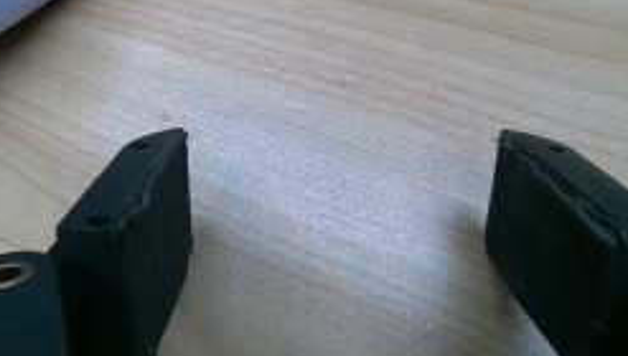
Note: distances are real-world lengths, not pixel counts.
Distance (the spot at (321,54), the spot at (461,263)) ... 5.6 centimeters
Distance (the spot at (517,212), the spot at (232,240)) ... 5.2 centimeters
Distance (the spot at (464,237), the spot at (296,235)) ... 3.3 centimeters
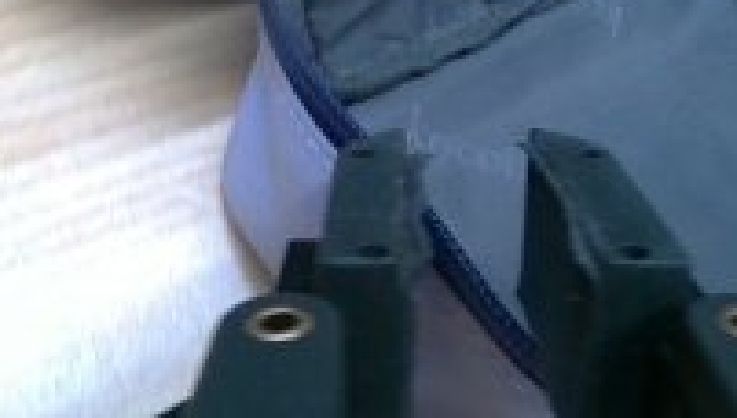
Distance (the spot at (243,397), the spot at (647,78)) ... 15.8 centimeters
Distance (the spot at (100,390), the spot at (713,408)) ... 9.9 centimeters
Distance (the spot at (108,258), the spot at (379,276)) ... 8.4 centimeters
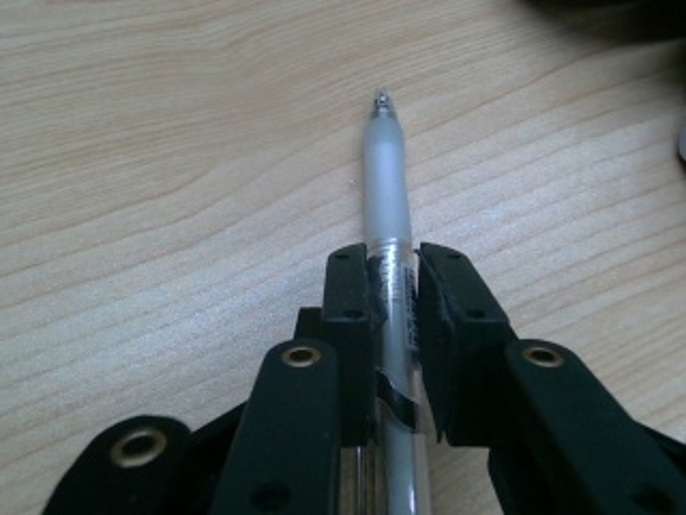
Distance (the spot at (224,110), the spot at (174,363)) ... 7.8 centimeters
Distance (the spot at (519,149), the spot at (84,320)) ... 12.7 centimeters
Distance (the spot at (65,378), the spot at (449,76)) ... 13.8 centimeters
